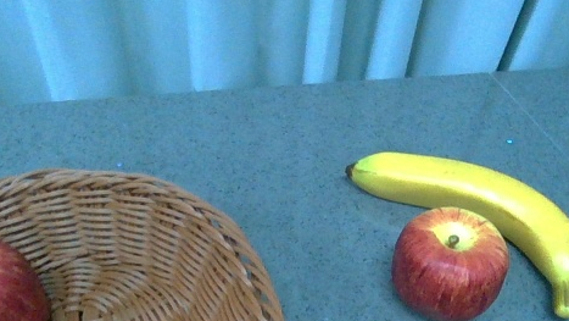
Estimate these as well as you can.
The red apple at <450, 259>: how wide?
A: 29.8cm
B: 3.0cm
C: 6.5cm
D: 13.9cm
C
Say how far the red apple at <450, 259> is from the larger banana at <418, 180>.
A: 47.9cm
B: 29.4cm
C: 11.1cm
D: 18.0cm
C
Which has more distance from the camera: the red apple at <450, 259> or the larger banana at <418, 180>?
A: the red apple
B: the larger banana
B
